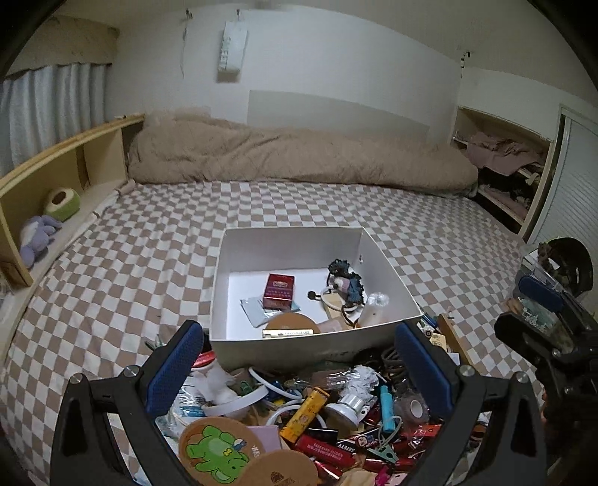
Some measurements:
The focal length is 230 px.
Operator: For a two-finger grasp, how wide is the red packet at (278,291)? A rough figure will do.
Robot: Roughly 5 centimeters.
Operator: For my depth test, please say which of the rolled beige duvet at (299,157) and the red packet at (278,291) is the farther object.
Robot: The rolled beige duvet.
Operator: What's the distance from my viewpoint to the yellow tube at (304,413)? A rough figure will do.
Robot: Roughly 23 centimeters.
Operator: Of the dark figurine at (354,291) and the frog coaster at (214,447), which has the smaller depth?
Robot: The frog coaster.
